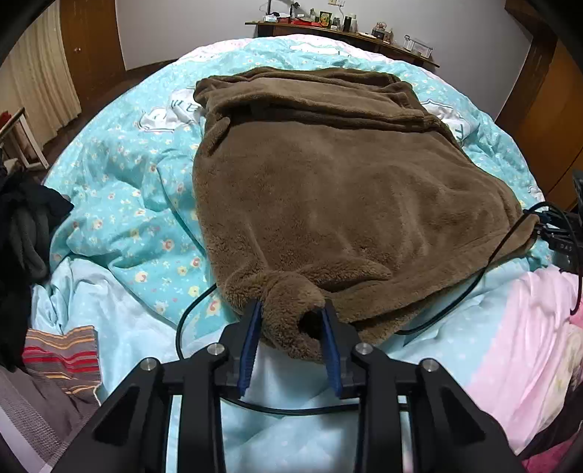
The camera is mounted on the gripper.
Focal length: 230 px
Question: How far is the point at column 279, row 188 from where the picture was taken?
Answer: 19.6 cm

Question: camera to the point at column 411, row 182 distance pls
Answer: 21.1 cm

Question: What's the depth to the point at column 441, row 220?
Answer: 18.3 cm

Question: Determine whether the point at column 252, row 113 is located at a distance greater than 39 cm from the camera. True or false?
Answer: False

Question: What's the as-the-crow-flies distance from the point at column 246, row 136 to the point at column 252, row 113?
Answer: 5.3 cm

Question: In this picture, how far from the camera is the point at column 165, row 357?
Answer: 16.9 cm

